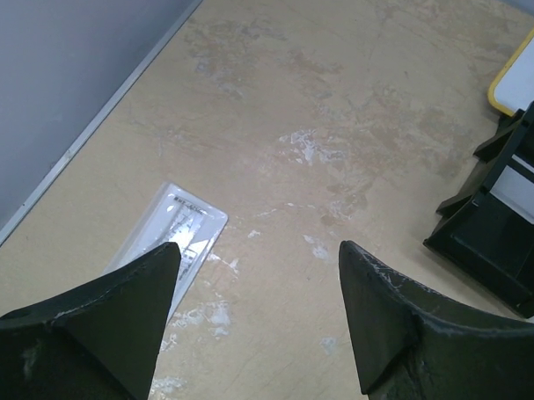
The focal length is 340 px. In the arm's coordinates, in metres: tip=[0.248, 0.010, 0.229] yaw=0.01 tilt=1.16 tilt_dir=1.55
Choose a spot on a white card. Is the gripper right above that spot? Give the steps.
White card: at (171, 233)
Spot straight below the gripper: (255, 282)
Gap right in the picture ≈ -0.088 m
Gap up in the picture ≈ 0.049 m
Picture right, in the arm's axes = (cos(yaw), sin(yaw)) = (cos(0.01), sin(0.01)) = (1.000, 0.010)
Picture up, in the arm's axes = (-sin(yaw), cos(yaw)) = (-0.010, 1.000)
Move = gap right × picture right + gap up × picture up = -0.088 × (1.000, 0.010) + 0.049 × (-0.010, 1.000) = (-0.088, 0.048) m
New position = tip + move = (0.248, 0.010) + (-0.088, 0.048) = (0.160, 0.058) m
Distance to move = √((-0.088)² + 0.048²) = 0.100 m
Lined up (within 0.02 m)? 0.100 ≥ 0.02, so no
